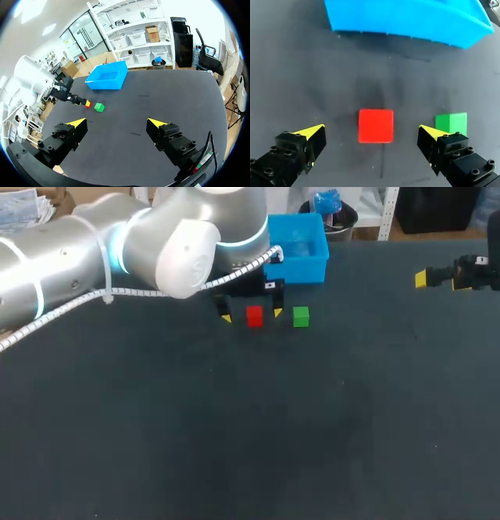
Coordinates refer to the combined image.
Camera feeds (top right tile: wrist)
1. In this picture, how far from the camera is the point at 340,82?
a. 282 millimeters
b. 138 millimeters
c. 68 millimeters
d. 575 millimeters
b
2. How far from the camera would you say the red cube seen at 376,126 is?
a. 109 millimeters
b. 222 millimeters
a
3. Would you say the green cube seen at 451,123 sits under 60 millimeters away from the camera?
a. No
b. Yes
a
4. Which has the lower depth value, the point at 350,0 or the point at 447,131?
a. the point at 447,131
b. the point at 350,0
b
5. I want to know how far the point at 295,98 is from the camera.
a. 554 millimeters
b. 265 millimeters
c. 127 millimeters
c
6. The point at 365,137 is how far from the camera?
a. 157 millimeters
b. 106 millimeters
b
